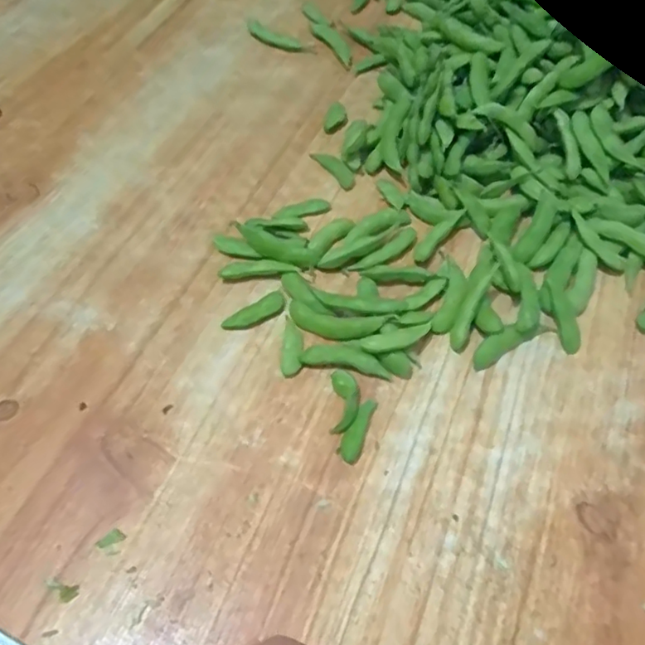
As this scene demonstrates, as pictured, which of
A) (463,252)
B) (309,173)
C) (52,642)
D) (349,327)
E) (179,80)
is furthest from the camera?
(179,80)

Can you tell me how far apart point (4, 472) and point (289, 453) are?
14.1 cm

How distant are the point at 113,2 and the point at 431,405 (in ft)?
1.503

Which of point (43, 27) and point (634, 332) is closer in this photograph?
point (634, 332)

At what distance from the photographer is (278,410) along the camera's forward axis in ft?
0.998

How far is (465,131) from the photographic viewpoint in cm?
38.7

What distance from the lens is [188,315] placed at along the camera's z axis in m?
0.337

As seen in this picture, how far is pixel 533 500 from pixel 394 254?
0.533 ft

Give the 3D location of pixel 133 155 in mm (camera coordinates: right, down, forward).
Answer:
(-134, -118, 405)

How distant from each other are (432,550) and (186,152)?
30.8 cm

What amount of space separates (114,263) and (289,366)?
0.443 ft

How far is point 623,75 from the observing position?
379mm

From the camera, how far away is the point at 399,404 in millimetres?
306

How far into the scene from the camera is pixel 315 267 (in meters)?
0.352

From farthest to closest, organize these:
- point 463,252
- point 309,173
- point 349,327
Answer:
point 309,173, point 463,252, point 349,327

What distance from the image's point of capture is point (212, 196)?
15.33 inches

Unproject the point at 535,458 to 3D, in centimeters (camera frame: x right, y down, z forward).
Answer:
(10.7, 6.8, 28.8)

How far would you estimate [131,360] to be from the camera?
321 millimetres

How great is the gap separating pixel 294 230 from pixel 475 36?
20.5cm

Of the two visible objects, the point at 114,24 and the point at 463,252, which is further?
the point at 114,24

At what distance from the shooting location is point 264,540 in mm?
266

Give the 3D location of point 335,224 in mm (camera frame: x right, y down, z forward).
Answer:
(8, -63, 369)

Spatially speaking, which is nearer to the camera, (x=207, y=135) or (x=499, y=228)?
(x=499, y=228)
